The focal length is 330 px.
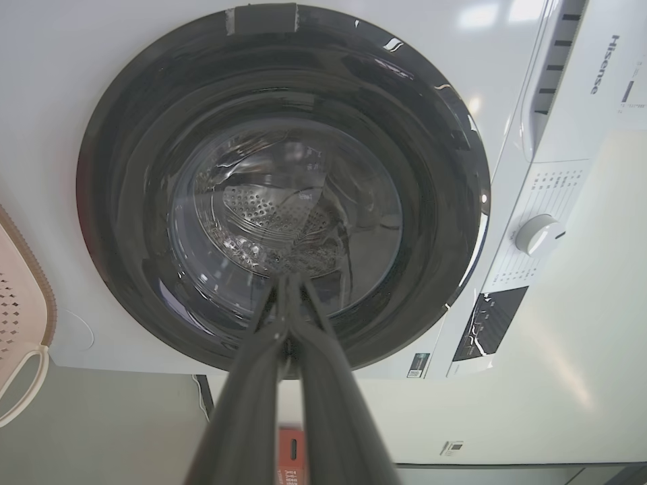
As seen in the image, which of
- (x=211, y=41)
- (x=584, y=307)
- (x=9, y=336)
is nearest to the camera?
(x=211, y=41)

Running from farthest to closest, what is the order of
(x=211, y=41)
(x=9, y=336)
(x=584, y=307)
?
1. (x=584, y=307)
2. (x=9, y=336)
3. (x=211, y=41)

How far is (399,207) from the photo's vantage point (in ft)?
1.471

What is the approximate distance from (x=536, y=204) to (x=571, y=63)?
0.176 meters

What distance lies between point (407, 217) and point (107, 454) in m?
0.982

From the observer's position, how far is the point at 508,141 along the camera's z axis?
1.457 feet

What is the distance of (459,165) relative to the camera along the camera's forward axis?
414mm

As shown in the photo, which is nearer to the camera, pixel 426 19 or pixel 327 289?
pixel 426 19

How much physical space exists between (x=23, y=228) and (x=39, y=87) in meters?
0.212

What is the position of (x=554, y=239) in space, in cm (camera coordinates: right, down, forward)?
(33.2, -0.4, 50.3)

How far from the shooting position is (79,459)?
69.3cm

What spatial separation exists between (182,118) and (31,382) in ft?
1.323

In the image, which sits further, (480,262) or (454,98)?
(480,262)

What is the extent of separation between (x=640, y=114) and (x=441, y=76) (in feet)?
0.927

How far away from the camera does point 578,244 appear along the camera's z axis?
0.611 m

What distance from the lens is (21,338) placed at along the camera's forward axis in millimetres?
425

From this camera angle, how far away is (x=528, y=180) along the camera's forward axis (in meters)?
0.472

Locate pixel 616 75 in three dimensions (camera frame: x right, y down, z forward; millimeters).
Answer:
(345, -197, 412)

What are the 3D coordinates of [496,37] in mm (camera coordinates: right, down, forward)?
(193, -230, 391)

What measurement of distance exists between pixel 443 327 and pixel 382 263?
0.201 m

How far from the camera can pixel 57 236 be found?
0.452 metres

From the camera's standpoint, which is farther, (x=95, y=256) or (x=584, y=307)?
(x=584, y=307)

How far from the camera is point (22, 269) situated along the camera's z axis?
411 mm
